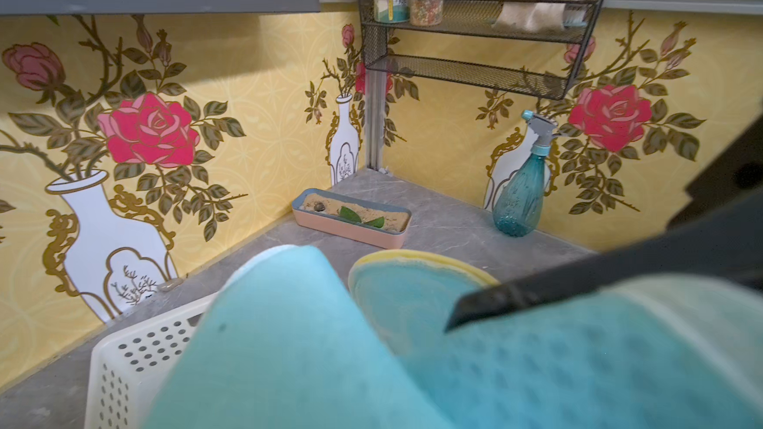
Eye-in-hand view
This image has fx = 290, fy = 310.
- the basket seen at column 129, row 347 from gripper fingertips: 406 millimeters
